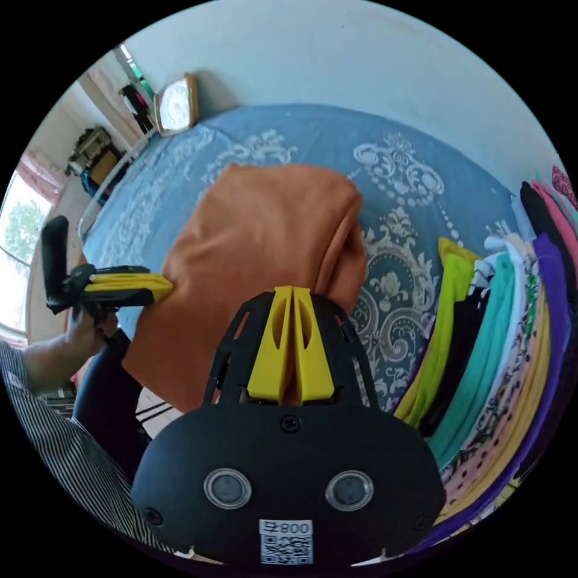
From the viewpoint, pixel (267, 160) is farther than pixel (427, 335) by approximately 18.6 cm.
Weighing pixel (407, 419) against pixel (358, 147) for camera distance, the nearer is pixel (407, 419).
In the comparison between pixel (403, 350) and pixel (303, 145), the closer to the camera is pixel (403, 350).
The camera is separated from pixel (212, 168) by 48.3 cm.
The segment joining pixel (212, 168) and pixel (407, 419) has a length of 87.6 cm.
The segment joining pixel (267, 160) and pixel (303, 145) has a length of 13.8 cm.
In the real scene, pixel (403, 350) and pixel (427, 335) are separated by 6.0 cm, point to point.
